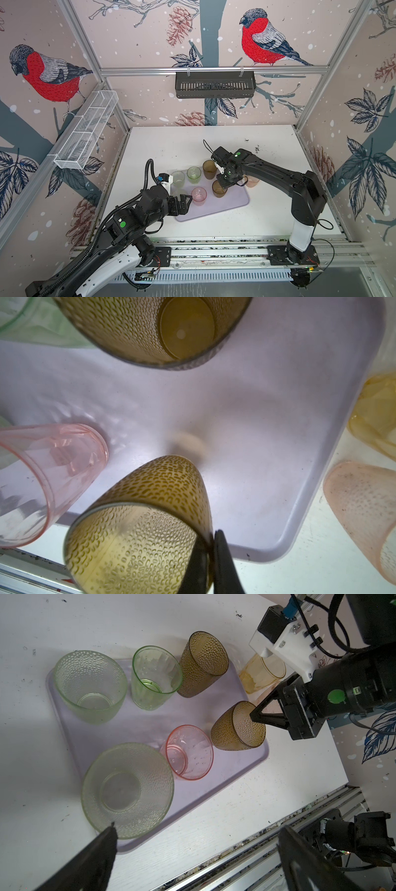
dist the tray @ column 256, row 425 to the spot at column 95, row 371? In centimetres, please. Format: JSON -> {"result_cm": 15.6}
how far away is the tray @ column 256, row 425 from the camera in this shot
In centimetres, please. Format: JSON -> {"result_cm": 15.8}
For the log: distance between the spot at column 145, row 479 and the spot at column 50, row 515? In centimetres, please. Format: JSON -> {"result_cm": 7.3}
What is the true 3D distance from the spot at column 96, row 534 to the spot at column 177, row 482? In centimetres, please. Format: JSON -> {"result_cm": 5.2}
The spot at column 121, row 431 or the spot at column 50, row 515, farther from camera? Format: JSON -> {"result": "spot at column 121, row 431"}
